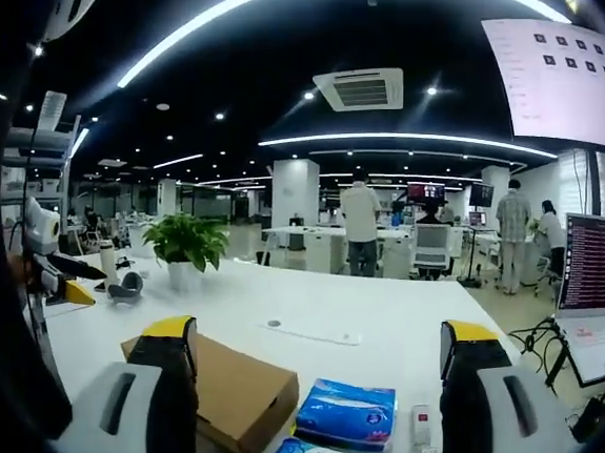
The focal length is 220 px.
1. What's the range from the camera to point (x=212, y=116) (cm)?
about 314.0 centimeters
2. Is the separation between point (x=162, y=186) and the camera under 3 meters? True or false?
false
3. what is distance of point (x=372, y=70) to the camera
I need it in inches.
about 67.2 inches
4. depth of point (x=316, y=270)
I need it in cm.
about 340.3 centimeters
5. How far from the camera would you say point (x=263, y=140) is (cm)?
about 438.6 centimeters
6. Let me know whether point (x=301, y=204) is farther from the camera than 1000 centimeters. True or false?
false
